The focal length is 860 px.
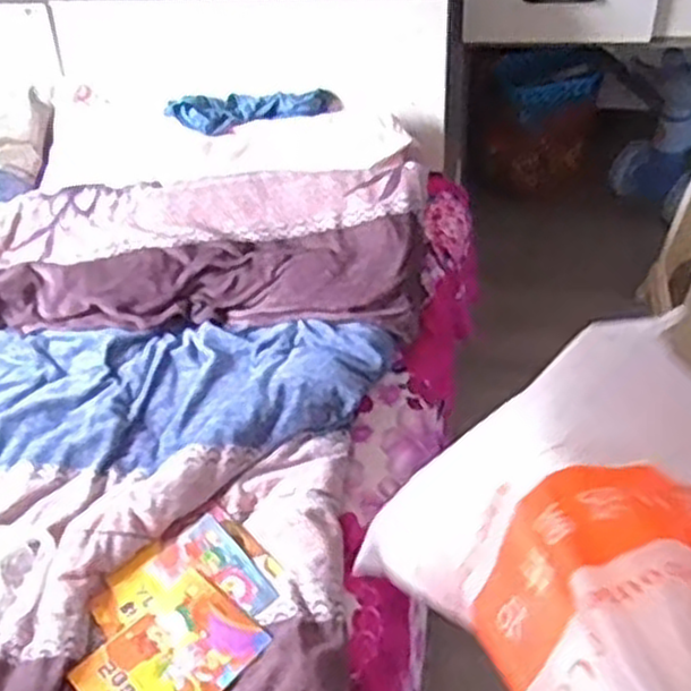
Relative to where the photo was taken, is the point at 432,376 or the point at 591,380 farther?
the point at 432,376

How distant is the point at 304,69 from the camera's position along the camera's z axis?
1.593 m

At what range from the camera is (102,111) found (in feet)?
5.405

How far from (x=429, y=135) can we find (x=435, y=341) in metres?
0.448

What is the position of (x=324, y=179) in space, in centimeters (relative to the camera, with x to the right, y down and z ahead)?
(-3.3, -26.2, 135.7)

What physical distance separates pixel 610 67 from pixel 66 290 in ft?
4.384

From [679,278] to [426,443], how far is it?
0.845 meters

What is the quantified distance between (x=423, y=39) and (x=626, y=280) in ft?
3.558

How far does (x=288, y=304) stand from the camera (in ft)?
4.348

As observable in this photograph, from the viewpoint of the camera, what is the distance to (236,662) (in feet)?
3.108

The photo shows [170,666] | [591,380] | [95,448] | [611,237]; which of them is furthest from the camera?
[611,237]

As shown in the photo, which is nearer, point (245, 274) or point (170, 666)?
point (170, 666)

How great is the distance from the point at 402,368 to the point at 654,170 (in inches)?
47.30

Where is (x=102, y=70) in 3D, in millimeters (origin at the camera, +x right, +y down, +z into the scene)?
(-469, -529, 1646)

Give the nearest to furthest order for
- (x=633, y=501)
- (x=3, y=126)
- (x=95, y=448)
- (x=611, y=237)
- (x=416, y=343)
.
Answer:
(x=633, y=501)
(x=95, y=448)
(x=416, y=343)
(x=3, y=126)
(x=611, y=237)

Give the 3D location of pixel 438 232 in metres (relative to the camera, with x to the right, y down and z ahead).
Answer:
(0.162, -0.196, 1.498)

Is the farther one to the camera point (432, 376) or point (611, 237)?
point (611, 237)

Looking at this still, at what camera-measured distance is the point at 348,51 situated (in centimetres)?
156.0

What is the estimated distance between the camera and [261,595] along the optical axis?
3.330 ft

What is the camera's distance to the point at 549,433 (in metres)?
0.626

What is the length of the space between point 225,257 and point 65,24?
65.3 cm

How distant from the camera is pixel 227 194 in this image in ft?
4.529

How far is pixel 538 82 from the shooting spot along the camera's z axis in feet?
6.524
